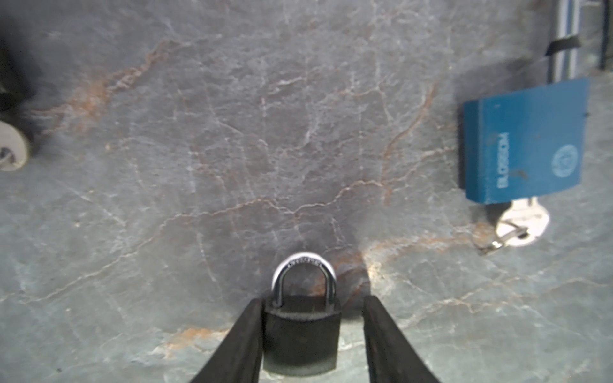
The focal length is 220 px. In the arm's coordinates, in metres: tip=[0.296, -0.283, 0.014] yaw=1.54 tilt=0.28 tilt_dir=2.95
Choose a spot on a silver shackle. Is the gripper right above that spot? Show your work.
Silver shackle: pixel (298, 258)
Where the gripper would land: (308, 313)
Offset right in the image ≈ -0.004 m
Offset up in the image ≈ 0.023 m
Image right, in the arm's axes = (cos(yaw), sin(yaw)) = (cos(1.54), sin(1.54)) = (0.031, 1.000)
Image up, in the arm's axes = (-sin(yaw), cos(yaw)) = (-1.000, 0.031)
Move = offset right * image right + offset up * image up = -0.004 * (0.031, 1.000) + 0.023 * (-1.000, 0.031) = (-0.023, -0.003) m
New position = tip + move = (0.296, -0.283) + (-0.023, -0.003) = (0.273, -0.286) m
Length of the move = sqrt((-0.023)^2 + (-0.003)^2) = 0.023 m
Lined up (within 0.02 m)? 0.023 >= 0.02, so no
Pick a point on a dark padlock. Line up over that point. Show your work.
Dark padlock: pixel (301, 318)
Where the gripper would land: (308, 313)
Offset right in the image ≈ -0.003 m
Offset up in the image ≈ 0.007 m (as if seen from straight overhead; perspective puts the point's pixel below the landing spot)
Image right, in the arm's axes = (cos(yaw), sin(yaw)) = (cos(1.54), sin(1.54)) = (0.031, 1.000)
Image up, in the arm's axes = (-sin(yaw), cos(yaw)) = (-1.000, 0.031)
Move = offset right * image right + offset up * image up = -0.003 * (0.031, 1.000) + 0.007 * (-1.000, 0.031) = (-0.007, -0.003) m
New position = tip + move = (0.296, -0.283) + (-0.007, -0.003) = (0.289, -0.286) m
Length of the move = sqrt((-0.007)^2 + (-0.003)^2) = 0.008 m
Already lined up (within 0.02 m)? 0.008 < 0.02, so yes
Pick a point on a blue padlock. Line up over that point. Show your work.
Blue padlock: pixel (524, 126)
Where the gripper would land: (308, 313)
Offset right in the image ≈ 0.071 m
Offset up in the image ≈ 0.073 m
Image right, in the arm's axes = (cos(yaw), sin(yaw)) = (cos(1.54), sin(1.54)) = (0.031, 1.000)
Image up, in the arm's axes = (-sin(yaw), cos(yaw)) = (-1.000, 0.031)
Move = offset right * image right + offset up * image up = 0.071 * (0.031, 1.000) + 0.073 * (-1.000, 0.031) = (-0.071, 0.073) m
New position = tip + move = (0.296, -0.283) + (-0.071, 0.073) = (0.225, -0.210) m
Length of the move = sqrt((-0.071)^2 + 0.073^2) = 0.102 m
Already lined up (within 0.02 m)? 0.102 >= 0.02, so no
